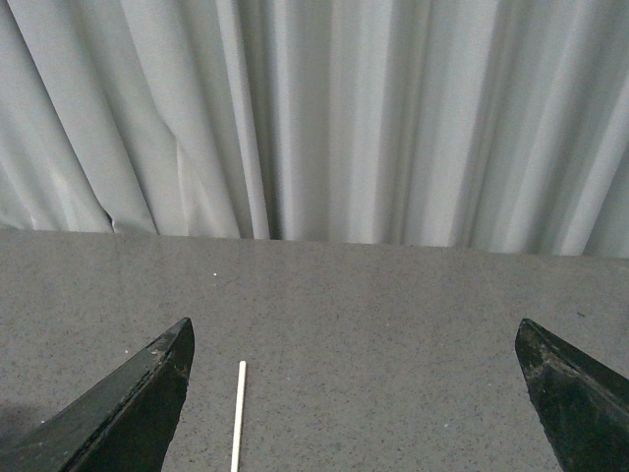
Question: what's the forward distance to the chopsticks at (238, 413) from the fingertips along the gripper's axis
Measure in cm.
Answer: 17.8

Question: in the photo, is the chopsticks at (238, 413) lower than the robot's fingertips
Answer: Yes.

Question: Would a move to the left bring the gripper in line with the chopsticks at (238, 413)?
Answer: Yes.

